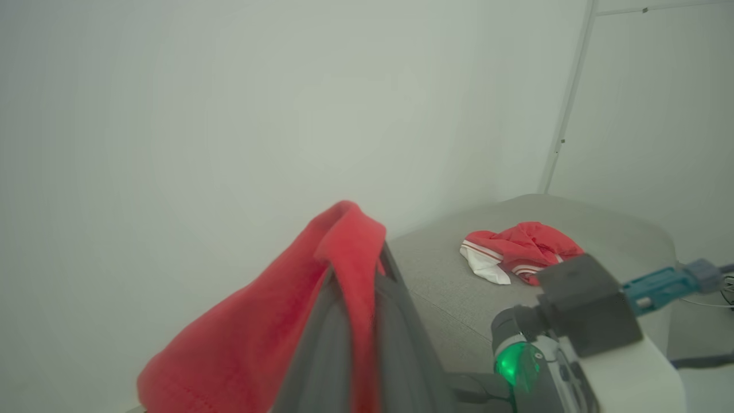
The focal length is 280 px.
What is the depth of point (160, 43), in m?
0.403
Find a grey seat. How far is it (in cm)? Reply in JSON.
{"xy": [460, 300], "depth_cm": 50.3}
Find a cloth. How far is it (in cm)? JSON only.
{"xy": [531, 245], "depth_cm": 51.2}
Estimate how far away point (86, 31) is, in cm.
34.5
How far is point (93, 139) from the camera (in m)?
0.389
